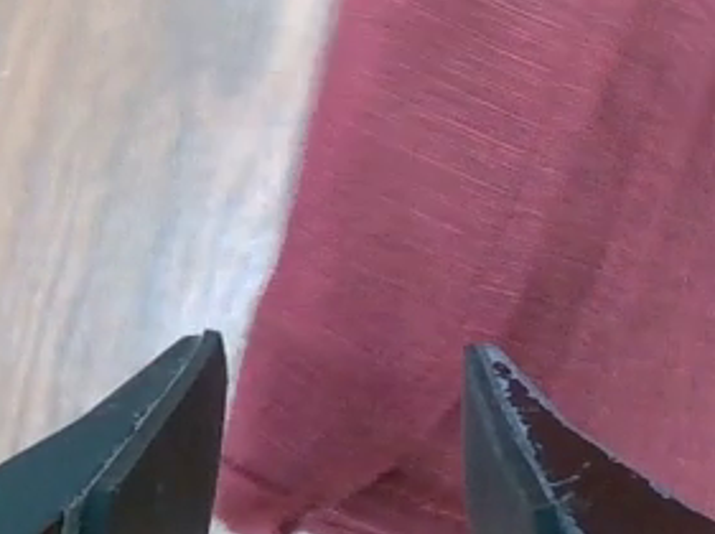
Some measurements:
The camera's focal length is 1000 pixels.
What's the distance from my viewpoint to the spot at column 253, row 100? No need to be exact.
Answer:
Approx. 217 millimetres
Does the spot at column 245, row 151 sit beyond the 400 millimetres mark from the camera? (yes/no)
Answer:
No
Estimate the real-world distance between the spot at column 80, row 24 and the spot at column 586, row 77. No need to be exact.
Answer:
Approx. 111 millimetres
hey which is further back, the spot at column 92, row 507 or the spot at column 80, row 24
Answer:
The spot at column 80, row 24
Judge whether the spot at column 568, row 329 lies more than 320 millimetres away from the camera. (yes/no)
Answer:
No
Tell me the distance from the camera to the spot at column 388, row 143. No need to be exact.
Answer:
Approx. 201 millimetres
